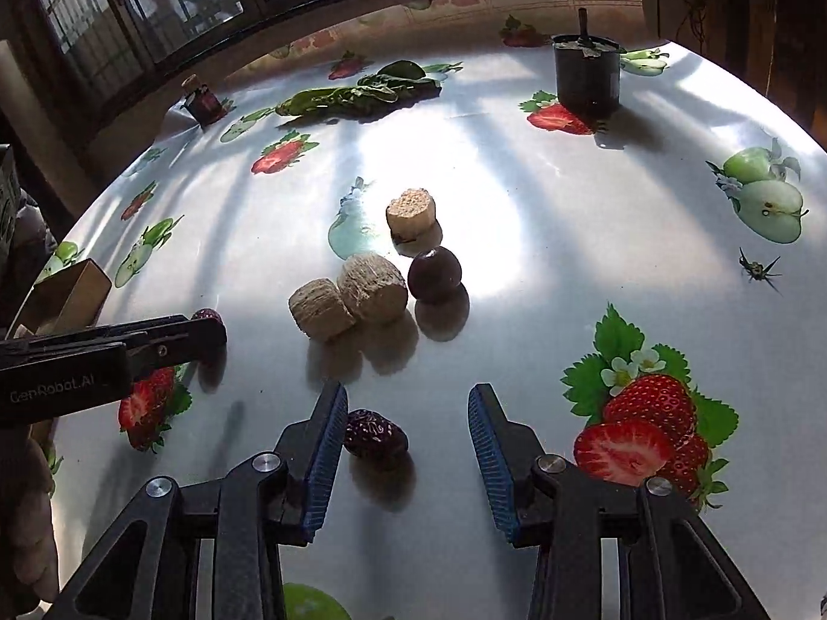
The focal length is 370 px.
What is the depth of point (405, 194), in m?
0.208
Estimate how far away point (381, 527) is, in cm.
11.7
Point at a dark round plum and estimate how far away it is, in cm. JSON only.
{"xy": [435, 274], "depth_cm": 16.3}
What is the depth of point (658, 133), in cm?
21.8
